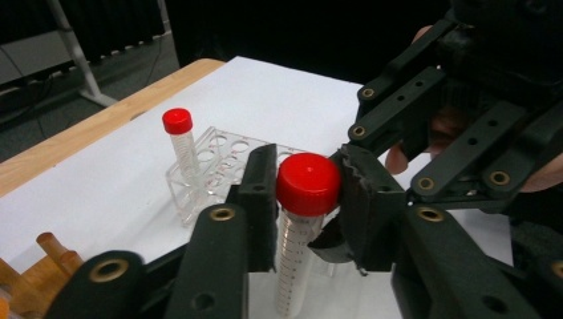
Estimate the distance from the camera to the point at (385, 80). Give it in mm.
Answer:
roughly 144mm
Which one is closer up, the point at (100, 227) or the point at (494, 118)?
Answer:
the point at (494, 118)
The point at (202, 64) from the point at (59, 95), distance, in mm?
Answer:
roughly 1603mm
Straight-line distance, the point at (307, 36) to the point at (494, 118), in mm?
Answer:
roughly 1079mm
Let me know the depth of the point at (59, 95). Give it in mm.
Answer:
roughly 1723mm
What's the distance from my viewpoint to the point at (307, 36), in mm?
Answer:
roughly 1086mm
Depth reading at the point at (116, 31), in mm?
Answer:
roughly 2124mm
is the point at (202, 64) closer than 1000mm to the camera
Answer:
yes
